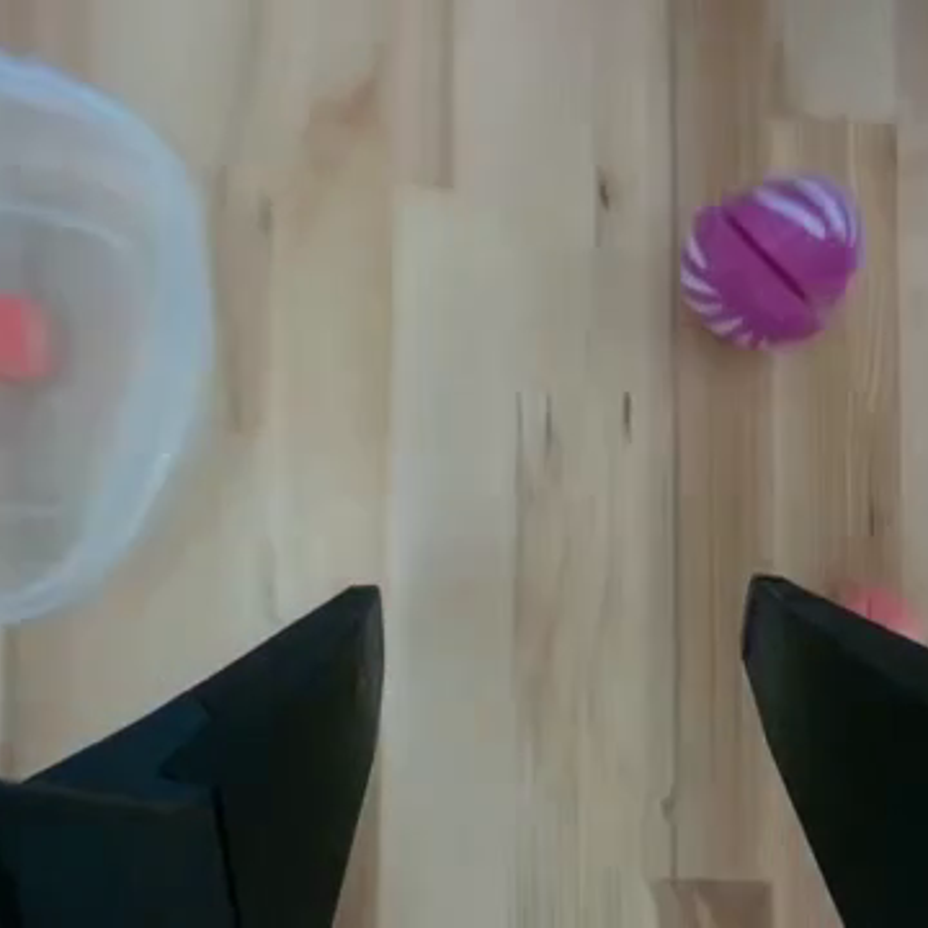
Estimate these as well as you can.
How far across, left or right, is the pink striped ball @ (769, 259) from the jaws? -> 7 centimetres to the right
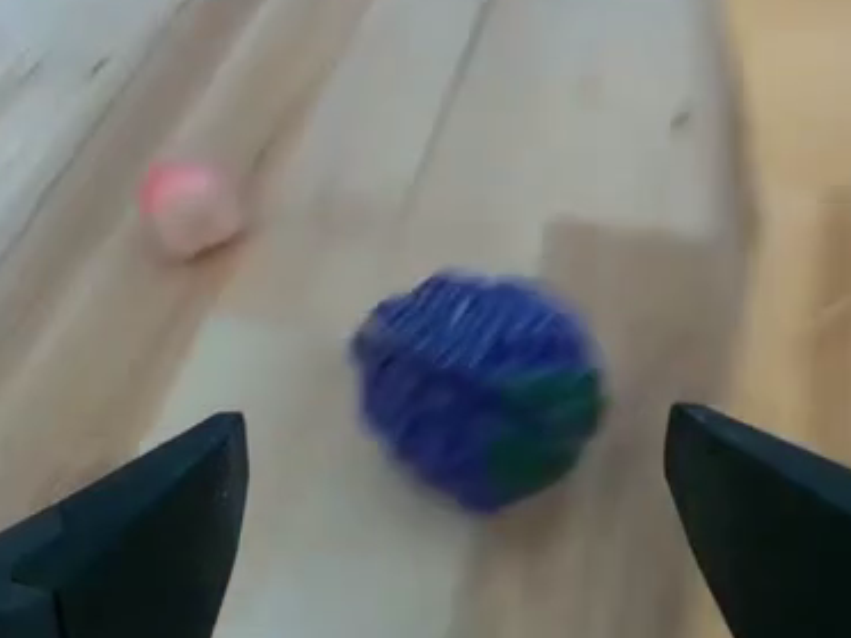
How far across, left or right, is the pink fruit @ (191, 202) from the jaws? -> 7 centimetres to the left
